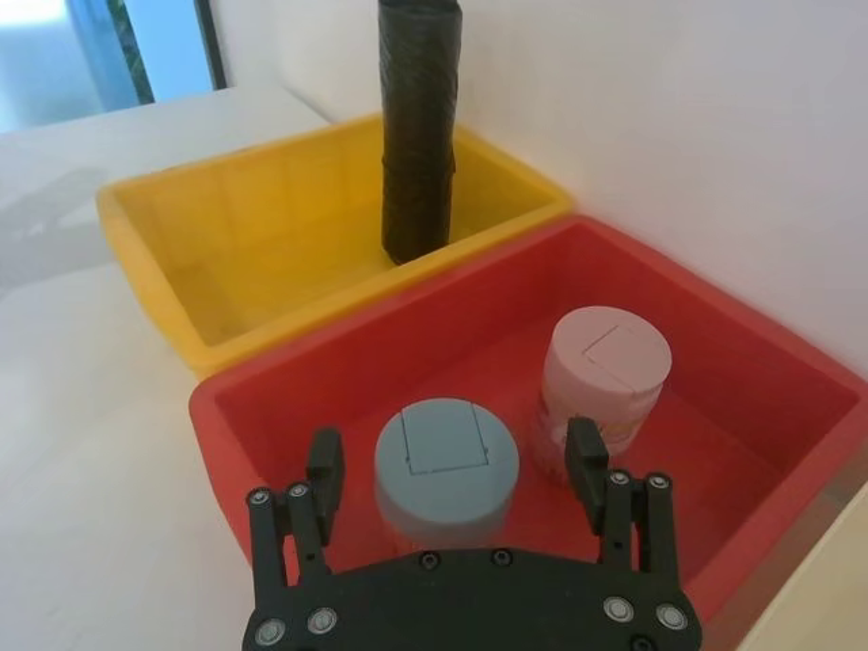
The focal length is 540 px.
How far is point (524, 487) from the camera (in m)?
0.25
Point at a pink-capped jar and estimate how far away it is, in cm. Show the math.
Location: (606, 361)
Opposite edges: (544, 375), (644, 418)
Size in pixels = √((644 - 544)² + (418 - 375)²) = 109 px
Actual size ≈ 4.4 cm
Depth = focal length × actual size / size in pixels = 540 × 4.4 / 109 = 21.8 cm
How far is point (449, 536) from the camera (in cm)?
16.5
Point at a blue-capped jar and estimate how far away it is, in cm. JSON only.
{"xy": [446, 469], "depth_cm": 17.4}
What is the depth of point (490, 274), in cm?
28.2
